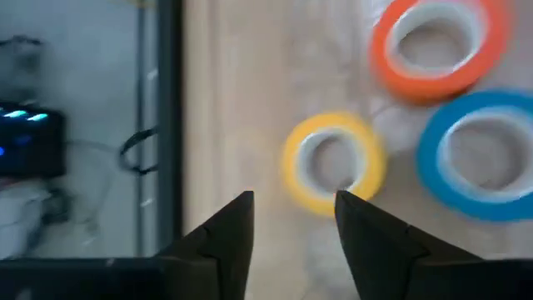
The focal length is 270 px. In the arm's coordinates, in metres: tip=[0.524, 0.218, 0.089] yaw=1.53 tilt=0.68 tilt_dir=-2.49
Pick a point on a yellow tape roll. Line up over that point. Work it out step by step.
Yellow tape roll: at (334, 161)
Spot straight below the gripper: (324, 198)
Gap right in the image ≈ 0.000 m
Gap up in the image ≈ 0.023 m
Image right, in the arm's axes = (cos(yaw), sin(yaw)) = (cos(1.53), sin(1.53)) = (0.041, 0.999)
Image up, in the arm's axes = (-sin(yaw), cos(yaw)) = (-0.999, 0.041)
Move = gap right × image right + gap up × image up = 0.000 × (0.041, 0.999) + 0.023 × (-0.999, 0.041) = (-0.023, 0.001) m
New position = tip + move = (0.524, 0.218) + (-0.023, 0.001) = (0.501, 0.219) m
Length of the move = √((-0.023)² + 0.001²) = 0.023 m
Already lined up (within 0.02 m)? 0.023 ≥ 0.02, so no
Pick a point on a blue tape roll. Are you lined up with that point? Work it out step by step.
Blue tape roll: at (482, 154)
Spot straight below the gripper: (324, 198)
Gap right in the image ≈ 0.079 m
Gap up in the image ≈ 0.022 m
Image right, in the arm's axes = (cos(yaw), sin(yaw)) = (cos(1.53), sin(1.53)) = (0.041, 0.999)
Image up, in the arm's axes = (-sin(yaw), cos(yaw)) = (-0.999, 0.041)
Move = gap right × image right + gap up × image up = 0.079 × (0.041, 0.999) + 0.022 × (-0.999, 0.041) = (-0.019, 0.080) m
New position = tip + move = (0.524, 0.218) + (-0.019, 0.080) = (0.505, 0.298) m
Length of the move = √((-0.019)² + 0.080²) = 0.082 m
Lined up (within 0.02 m)? 0.082 ≥ 0.02, so no
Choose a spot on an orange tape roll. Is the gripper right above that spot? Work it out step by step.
Orange tape roll: at (437, 41)
Spot straight below the gripper: (324, 198)
Gap right in the image ≈ 0.063 m
Gap up in the image ≈ 0.089 m
Image right, in the arm's axes = (cos(yaw), sin(yaw)) = (cos(1.53), sin(1.53)) = (0.041, 0.999)
Image up, in the arm's axes = (-sin(yaw), cos(yaw)) = (-0.999, 0.041)
Move = gap right × image right + gap up × image up = 0.063 × (0.041, 0.999) + 0.089 × (-0.999, 0.041) = (-0.086, 0.067) m
New position = tip + move = (0.524, 0.218) + (-0.086, 0.067) = (0.438, 0.285) m
Length of the move = √((-0.086)² + 0.067²) = 0.109 m
Lined up (within 0.02 m)? 0.109 ≥ 0.02, so no
